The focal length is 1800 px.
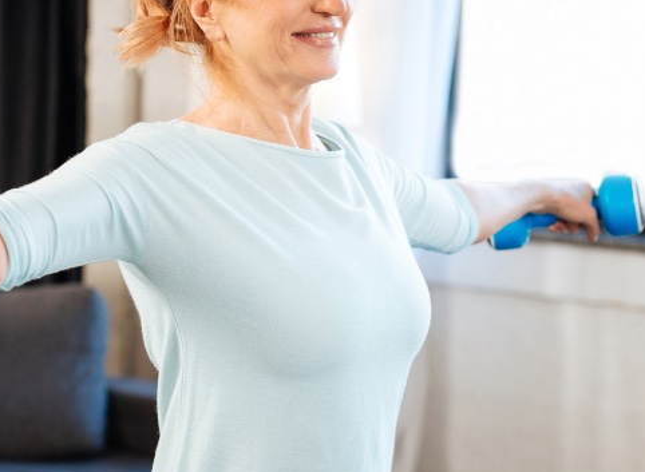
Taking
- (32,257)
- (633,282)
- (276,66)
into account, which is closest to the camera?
(32,257)

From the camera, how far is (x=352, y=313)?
1.41 meters

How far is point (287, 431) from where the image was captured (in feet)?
4.63

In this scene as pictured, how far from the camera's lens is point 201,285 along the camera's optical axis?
4.51ft

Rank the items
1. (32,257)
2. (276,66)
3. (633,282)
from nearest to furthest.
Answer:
(32,257) → (276,66) → (633,282)

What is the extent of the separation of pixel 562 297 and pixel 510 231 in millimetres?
2784

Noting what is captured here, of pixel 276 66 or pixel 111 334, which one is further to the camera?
pixel 111 334

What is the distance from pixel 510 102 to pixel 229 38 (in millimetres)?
3198

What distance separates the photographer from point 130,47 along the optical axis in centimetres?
148

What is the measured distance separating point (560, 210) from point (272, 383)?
46 centimetres

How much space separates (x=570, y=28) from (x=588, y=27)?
0.15ft

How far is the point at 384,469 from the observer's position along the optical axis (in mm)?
1507

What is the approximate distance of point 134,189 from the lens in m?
1.35

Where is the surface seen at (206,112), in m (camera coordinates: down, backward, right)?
(-0.10, -1.47, -0.09)

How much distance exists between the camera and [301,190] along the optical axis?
56.5 inches

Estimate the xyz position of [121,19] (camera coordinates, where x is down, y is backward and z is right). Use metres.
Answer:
(-0.58, -4.79, -0.54)

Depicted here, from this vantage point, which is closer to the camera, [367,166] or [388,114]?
[367,166]

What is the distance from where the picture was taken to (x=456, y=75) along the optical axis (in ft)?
15.6

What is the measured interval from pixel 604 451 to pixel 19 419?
1479 mm

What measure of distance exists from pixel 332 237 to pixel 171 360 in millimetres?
161

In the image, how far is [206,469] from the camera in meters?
1.41

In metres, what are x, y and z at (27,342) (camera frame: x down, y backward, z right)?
(0.24, -3.97, -0.66)

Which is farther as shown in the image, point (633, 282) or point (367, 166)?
point (633, 282)
